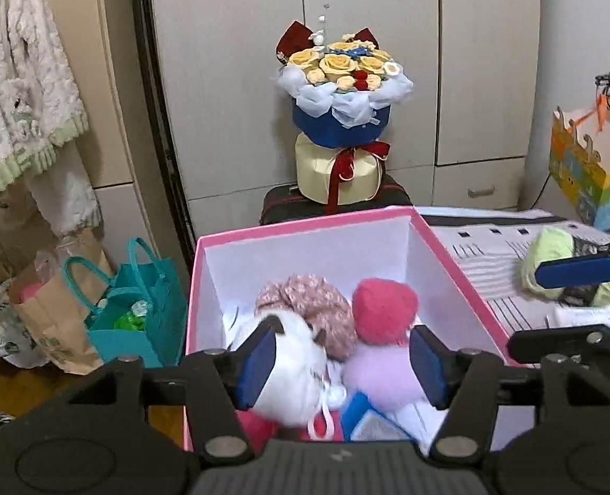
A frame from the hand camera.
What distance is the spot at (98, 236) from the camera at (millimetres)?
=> Approx. 1131 millimetres
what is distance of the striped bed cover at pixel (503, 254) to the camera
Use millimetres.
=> Approx. 475 millimetres
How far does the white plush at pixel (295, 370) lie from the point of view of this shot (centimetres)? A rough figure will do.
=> Approx. 26 centimetres
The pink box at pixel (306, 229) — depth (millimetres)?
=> Approx. 361 millimetres
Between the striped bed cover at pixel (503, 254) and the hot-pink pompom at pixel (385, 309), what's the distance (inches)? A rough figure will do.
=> Approx. 10 inches
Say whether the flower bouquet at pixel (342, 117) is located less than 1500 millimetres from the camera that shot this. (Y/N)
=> Y
